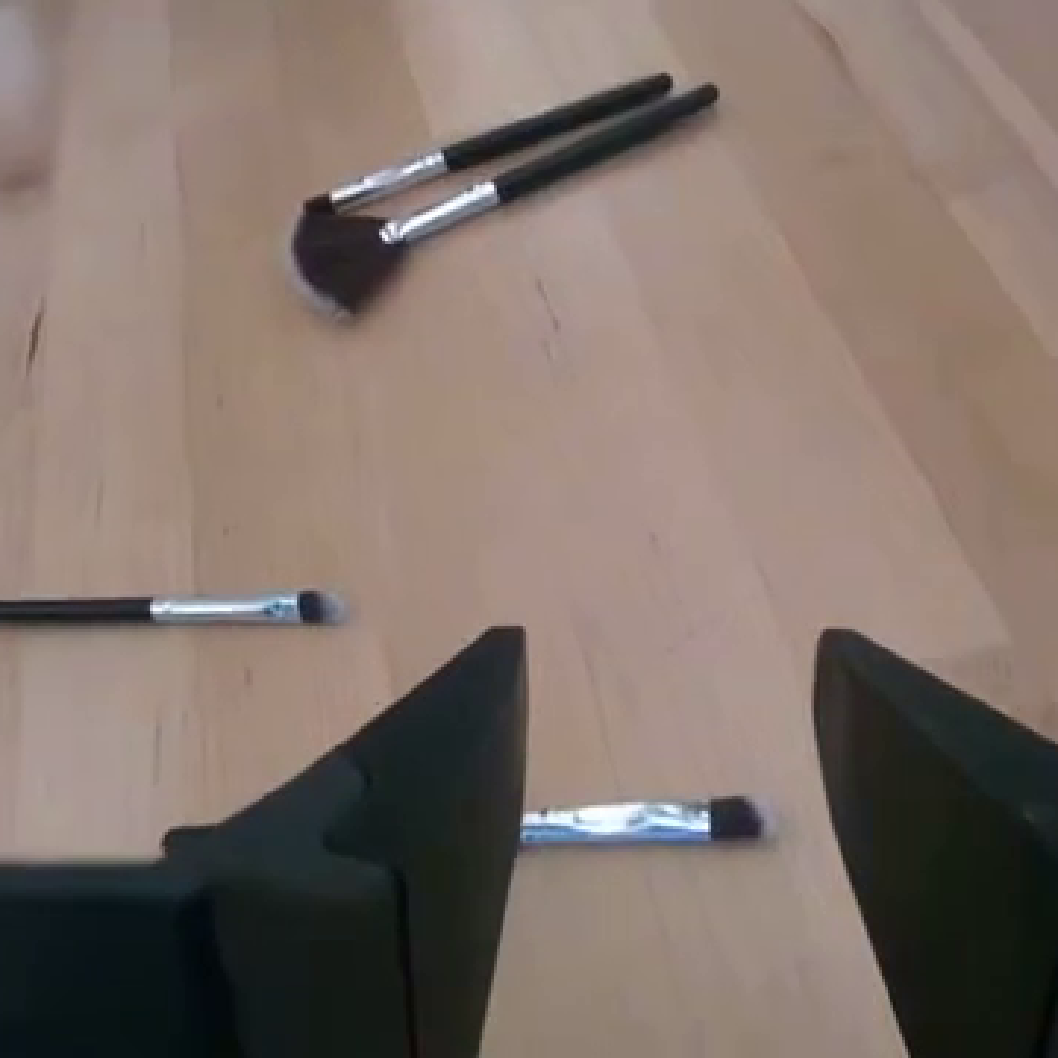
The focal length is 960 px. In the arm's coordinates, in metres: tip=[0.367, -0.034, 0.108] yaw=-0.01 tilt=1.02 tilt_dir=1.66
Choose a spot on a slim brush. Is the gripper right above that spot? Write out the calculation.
Slim brush: at (724, 821)
Spot straight below the gripper: (727, 933)
Offset right in the picture ≈ 0.002 m
Offset up in the picture ≈ 0.021 m
Picture right, in the arm's axes = (cos(yaw), sin(yaw)) = (cos(-0.01), sin(-0.01)) = (1.000, -0.010)
Picture up, in the arm's axes = (-sin(yaw), cos(yaw)) = (0.010, 1.000)
Move = offset right * picture right + offset up * picture up = 0.002 * (1.000, -0.010) + 0.021 * (0.010, 1.000) = (0.002, 0.021) m
Target = tip + move = (0.367, -0.034) + (0.002, 0.021) = (0.369, -0.013) m
Length of the move = sqrt(0.002^2 + 0.021^2) = 0.021 m
Lined up (within 0.02 m)? 0.021 >= 0.02, so no
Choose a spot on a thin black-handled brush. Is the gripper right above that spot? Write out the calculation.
Thin black-handled brush: at (345, 248)
Spot straight below the gripper: (727, 933)
Offset right in the picture ≈ -0.103 m
Offset up in the picture ≈ 0.201 m
Picture right, in the arm's axes = (cos(yaw), sin(yaw)) = (cos(-0.01), sin(-0.01)) = (1.000, -0.010)
Picture up, in the arm's axes = (-sin(yaw), cos(yaw)) = (0.010, 1.000)
Move = offset right * picture right + offset up * picture up = -0.103 * (1.000, -0.010) + 0.201 * (0.010, 1.000) = (-0.101, 0.202) m
Target = tip + move = (0.367, -0.034) + (-0.101, 0.202) = (0.266, 0.168) m
Length of the move = sqrt((-0.101)^2 + 0.202^2) = 0.226 m
Lined up (within 0.02 m)? 0.226 >= 0.02, so no
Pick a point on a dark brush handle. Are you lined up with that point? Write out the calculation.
Dark brush handle: at (659, 119)
Spot straight below the gripper: (727, 933)
Offset right in the picture ≈ -0.002 m
Offset up in the picture ≈ 0.252 m
Picture right, in the arm's axes = (cos(yaw), sin(yaw)) = (cos(-0.01), sin(-0.01)) = (1.000, -0.010)
Picture up, in the arm's axes = (-sin(yaw), cos(yaw)) = (0.010, 1.000)
Move = offset right * picture right + offset up * picture up = -0.002 * (1.000, -0.010) + 0.252 * (0.010, 1.000) = (0.001, 0.252) m
Target = tip + move = (0.367, -0.034) + (0.001, 0.252) = (0.368, 0.218) m
Length of the move = sqrt(0.001^2 + 0.252^2) = 0.252 m
Lined up (within 0.02 m)? 0.252 >= 0.02, so no
